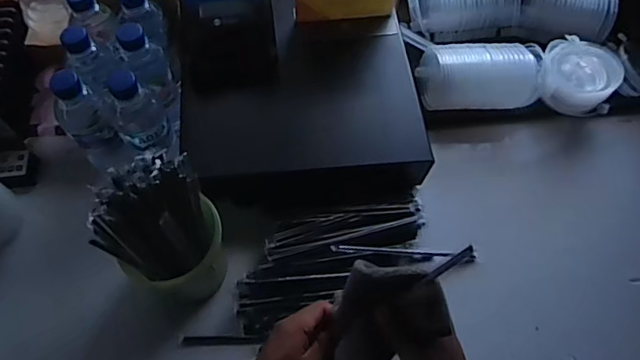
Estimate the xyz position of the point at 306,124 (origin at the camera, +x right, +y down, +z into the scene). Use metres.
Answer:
(-0.022, -0.080, 0.684)

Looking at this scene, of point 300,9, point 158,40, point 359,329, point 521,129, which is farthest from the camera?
point 521,129

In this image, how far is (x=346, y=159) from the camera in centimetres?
66.7

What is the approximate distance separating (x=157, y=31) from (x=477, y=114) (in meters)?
0.512

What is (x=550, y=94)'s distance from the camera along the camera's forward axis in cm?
73.7

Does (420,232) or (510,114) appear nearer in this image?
(420,232)

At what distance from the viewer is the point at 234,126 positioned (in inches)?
26.23

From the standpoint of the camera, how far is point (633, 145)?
2.438 ft

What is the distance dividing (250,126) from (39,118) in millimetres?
308

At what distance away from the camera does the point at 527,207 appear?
697 mm

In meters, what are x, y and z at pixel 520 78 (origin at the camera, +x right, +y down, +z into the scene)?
(0.282, -0.147, 0.721)

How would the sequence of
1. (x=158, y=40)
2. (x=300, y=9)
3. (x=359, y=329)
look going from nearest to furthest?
(x=359, y=329) → (x=158, y=40) → (x=300, y=9)

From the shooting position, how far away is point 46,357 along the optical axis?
666 millimetres

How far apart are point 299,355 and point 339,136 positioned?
0.310 m

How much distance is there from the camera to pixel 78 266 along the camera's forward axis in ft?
2.319

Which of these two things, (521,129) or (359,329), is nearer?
(359,329)

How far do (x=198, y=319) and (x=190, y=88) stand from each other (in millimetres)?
315

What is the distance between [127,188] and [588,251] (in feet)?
1.934

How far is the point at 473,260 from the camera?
67.5 cm

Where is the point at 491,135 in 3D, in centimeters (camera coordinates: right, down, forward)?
(25.5, -6.9, 76.0)

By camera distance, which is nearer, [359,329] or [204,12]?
[359,329]

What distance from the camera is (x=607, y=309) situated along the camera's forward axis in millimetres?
665

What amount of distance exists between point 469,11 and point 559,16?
14.1cm
